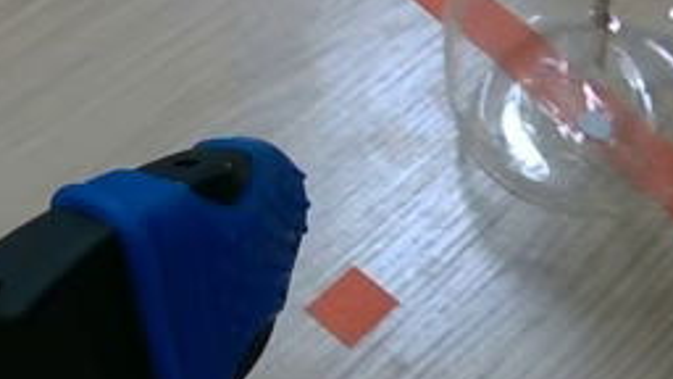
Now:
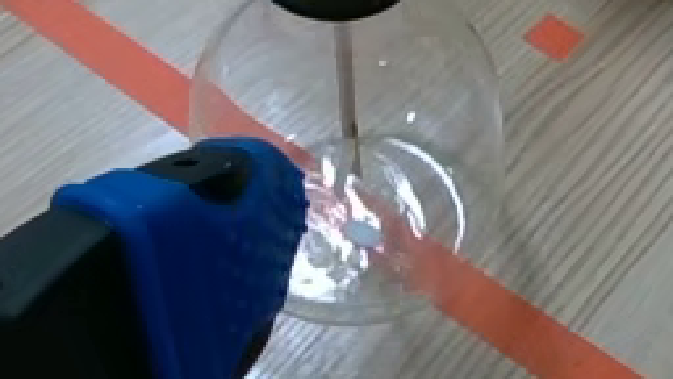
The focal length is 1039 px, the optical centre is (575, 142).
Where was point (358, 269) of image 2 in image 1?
[588, 161]
